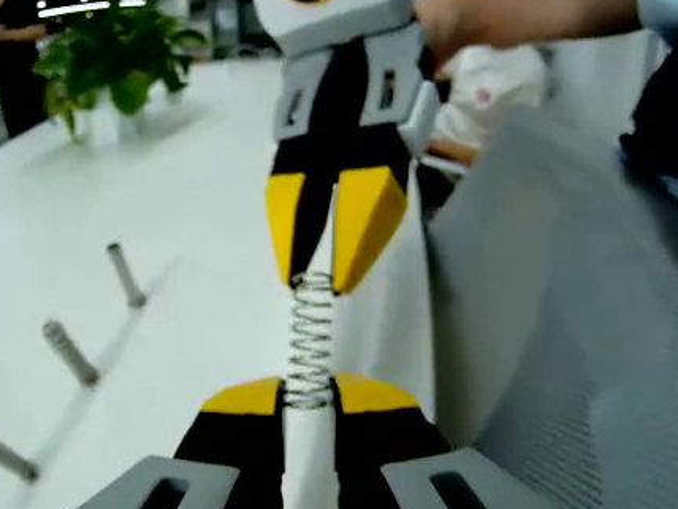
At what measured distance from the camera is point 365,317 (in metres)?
0.243

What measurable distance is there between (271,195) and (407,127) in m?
0.065

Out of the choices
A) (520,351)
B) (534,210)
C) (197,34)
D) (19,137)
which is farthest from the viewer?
(19,137)

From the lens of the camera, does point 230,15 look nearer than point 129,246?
No

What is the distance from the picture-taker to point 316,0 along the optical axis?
12.4 cm

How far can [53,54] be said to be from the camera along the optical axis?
391mm

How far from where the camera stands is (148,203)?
35.4 centimetres

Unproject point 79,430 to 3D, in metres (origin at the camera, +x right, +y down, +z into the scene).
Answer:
(-0.156, 0.118, 0.143)

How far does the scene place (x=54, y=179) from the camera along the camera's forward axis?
1.342 ft

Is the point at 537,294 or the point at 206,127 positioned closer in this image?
the point at 537,294

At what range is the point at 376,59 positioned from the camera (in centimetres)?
14.0

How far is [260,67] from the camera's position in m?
1.280

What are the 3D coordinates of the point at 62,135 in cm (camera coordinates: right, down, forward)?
(-71.9, -29.8, 61.8)

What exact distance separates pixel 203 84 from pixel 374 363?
1.131 meters

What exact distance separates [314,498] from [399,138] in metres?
0.176

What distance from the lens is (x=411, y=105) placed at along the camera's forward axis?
126 mm

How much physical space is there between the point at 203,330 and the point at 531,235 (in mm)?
239
